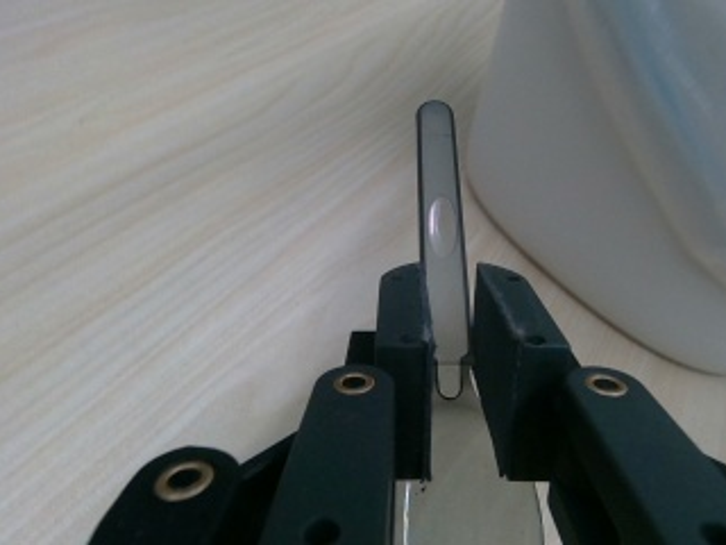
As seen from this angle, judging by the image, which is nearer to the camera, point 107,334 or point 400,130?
point 107,334

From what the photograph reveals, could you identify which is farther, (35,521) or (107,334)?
(107,334)

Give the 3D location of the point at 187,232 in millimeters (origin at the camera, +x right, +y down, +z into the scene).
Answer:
(-74, -17, 217)

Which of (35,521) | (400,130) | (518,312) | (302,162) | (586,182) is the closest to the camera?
(518,312)

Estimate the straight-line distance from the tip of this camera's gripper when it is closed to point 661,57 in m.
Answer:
0.09

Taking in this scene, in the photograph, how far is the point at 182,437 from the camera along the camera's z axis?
0.16 metres

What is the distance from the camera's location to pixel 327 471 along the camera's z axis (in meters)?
0.05

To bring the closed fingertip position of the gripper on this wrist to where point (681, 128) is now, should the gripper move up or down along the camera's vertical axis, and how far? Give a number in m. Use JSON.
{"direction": "up", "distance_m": 0.048}

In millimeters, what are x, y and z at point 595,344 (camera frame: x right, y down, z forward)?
(98, 30, 198)

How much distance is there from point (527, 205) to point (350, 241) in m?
0.08

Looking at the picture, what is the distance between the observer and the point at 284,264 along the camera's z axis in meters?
0.21

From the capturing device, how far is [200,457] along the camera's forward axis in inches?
2.34

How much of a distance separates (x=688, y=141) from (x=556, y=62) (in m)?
0.06

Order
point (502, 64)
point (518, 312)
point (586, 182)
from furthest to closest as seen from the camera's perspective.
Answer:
point (502, 64) → point (586, 182) → point (518, 312)

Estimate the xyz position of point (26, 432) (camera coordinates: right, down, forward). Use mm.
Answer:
(-102, 49, 159)

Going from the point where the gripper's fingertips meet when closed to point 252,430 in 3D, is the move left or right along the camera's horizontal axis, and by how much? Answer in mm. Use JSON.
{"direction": "left", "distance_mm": 55}

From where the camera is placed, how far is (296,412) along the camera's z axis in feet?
0.56

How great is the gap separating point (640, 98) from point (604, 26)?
24mm

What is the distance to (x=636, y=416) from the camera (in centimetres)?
6.0

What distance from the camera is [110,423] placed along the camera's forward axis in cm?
16.3

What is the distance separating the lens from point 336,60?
326 mm

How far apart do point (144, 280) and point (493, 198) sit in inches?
6.09

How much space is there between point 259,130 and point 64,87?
106 millimetres

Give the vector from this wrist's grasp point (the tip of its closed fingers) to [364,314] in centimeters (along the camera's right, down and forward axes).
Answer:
(-1.9, 0.9, 8.6)

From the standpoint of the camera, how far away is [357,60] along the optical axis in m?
0.33

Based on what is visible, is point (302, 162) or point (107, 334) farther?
point (302, 162)

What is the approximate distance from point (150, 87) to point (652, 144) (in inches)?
10.11
